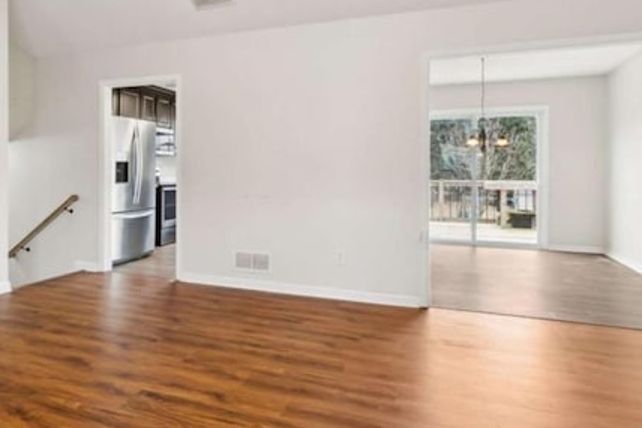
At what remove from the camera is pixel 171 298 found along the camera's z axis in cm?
406

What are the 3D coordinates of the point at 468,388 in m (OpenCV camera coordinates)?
(0.78, 0.93, 2.55)

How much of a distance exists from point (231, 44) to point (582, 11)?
3006 millimetres

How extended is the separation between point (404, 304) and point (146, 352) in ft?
7.37

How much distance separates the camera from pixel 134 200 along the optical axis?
582cm

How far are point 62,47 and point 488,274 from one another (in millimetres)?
5706

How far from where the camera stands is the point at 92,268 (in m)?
4.98

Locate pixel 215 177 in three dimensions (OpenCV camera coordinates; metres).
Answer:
(-1.12, -0.38, 4.51)

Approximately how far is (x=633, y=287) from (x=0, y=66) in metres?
6.77

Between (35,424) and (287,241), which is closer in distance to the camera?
(35,424)

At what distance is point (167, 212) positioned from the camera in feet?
23.0

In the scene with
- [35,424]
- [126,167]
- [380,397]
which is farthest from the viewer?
[126,167]

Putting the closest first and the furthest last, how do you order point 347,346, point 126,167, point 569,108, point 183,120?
1. point 347,346
2. point 183,120
3. point 126,167
4. point 569,108

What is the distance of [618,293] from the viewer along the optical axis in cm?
483

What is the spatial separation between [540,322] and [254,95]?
125 inches

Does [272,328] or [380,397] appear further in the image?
[272,328]

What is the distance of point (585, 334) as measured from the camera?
353 centimetres

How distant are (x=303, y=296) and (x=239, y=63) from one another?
2.39 metres

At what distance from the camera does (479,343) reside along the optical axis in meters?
3.25

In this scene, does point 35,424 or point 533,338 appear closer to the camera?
point 35,424

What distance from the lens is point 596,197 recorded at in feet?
24.4

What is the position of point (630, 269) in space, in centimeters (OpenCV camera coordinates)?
(388, 68, 616)

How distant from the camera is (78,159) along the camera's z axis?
4.93m
